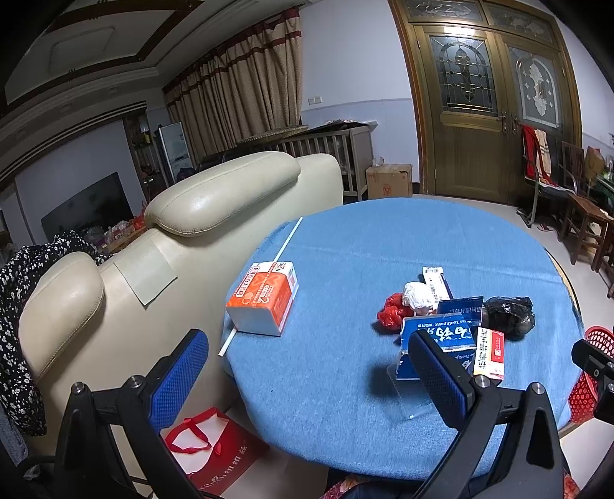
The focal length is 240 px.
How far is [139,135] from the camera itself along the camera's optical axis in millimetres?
3351

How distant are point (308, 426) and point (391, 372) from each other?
150 millimetres

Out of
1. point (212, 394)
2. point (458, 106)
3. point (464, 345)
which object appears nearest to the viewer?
point (464, 345)

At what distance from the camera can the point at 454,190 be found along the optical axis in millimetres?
2324

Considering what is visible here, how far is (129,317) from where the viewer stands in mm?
425

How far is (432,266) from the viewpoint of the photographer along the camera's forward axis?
506 mm

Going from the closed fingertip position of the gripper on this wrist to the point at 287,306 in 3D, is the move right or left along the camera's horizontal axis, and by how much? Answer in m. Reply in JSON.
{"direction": "left", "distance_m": 0.037}

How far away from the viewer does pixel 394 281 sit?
0.492m

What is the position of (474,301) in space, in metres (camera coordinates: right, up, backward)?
(0.247, -0.059, -0.279)

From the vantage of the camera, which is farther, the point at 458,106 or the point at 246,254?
the point at 458,106

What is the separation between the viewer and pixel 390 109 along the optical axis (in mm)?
2128

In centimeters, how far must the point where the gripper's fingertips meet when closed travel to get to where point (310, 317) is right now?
33.2

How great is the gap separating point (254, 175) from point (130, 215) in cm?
432.0

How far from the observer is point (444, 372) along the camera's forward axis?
0.074 meters

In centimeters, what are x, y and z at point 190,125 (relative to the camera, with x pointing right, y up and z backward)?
(-225.9, 264.8, -362.3)

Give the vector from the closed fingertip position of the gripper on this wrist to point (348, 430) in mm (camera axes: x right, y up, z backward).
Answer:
(58, -194, -125)

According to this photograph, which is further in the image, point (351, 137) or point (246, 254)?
point (351, 137)

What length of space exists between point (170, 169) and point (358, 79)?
3576mm

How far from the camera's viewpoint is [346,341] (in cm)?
39.0

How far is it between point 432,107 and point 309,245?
96.32 inches

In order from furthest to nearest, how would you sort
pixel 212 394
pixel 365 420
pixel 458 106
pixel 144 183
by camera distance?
pixel 144 183 → pixel 458 106 → pixel 212 394 → pixel 365 420

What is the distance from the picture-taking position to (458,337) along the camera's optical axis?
0.736ft

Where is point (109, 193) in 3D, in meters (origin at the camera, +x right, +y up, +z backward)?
(-3.575, 1.239, -3.040)

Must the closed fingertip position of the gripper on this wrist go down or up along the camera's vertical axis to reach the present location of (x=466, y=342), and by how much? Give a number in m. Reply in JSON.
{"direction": "down", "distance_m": 0.060}

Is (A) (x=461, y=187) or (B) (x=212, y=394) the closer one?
(B) (x=212, y=394)

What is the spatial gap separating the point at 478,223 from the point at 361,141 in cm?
187.3

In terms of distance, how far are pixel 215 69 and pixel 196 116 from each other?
3.432ft
